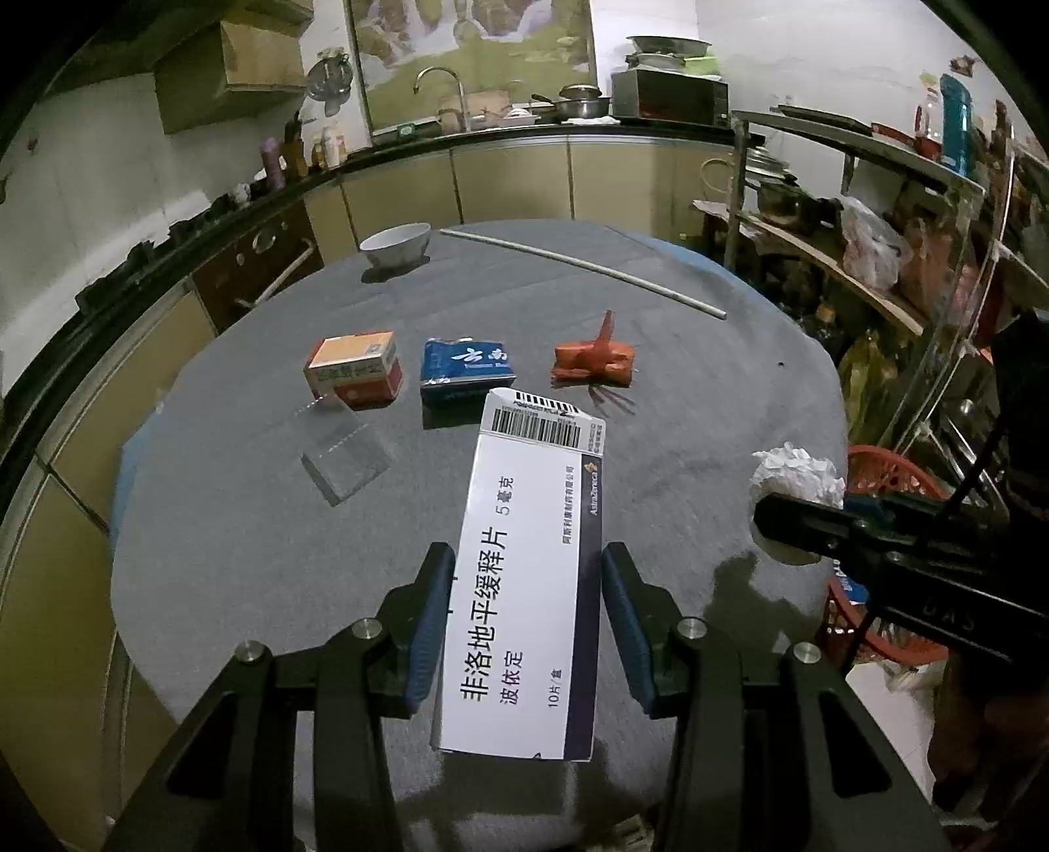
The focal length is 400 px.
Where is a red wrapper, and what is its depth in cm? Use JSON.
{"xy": [594, 361], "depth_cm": 32.8}
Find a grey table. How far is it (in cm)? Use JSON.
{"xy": [261, 558], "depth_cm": 24.6}
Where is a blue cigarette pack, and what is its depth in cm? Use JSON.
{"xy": [465, 367], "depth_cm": 30.8}
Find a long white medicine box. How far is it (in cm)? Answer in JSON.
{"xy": [532, 577], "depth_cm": 11.6}
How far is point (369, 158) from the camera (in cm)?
112.5
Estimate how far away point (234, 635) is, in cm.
20.4
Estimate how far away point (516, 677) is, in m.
0.10
